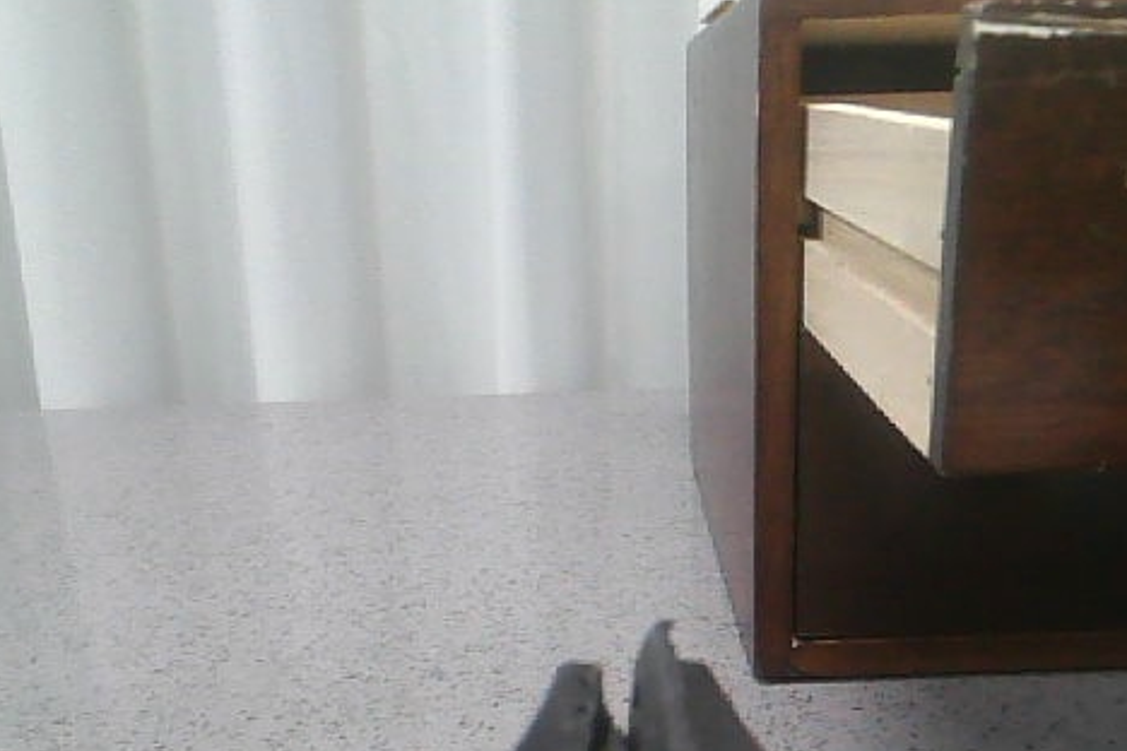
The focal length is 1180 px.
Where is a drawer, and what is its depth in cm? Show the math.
Location: (1108, 253)
Endpoints: (1104, 6), (1104, 468)
Apparent size = 468 - 6 = 462 px
Physical size: about 7.7 cm
Depth = focal length * physical size / apparent size = 1180 * 7.7 / 462 = 19.7 cm
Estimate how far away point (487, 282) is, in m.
0.772
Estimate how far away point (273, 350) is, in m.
0.780
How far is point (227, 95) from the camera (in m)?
0.724
